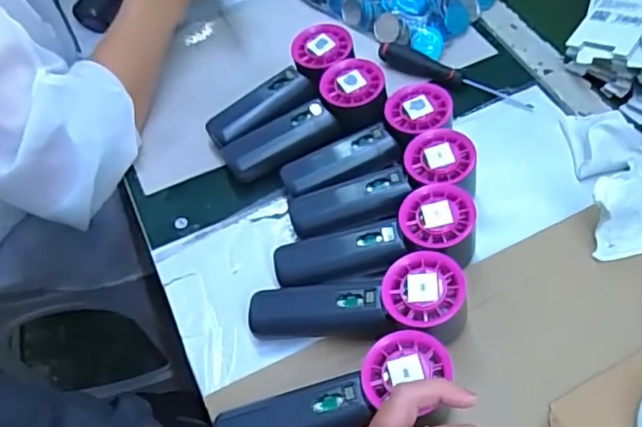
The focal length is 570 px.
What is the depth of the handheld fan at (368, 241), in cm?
43.6
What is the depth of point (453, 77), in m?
0.556
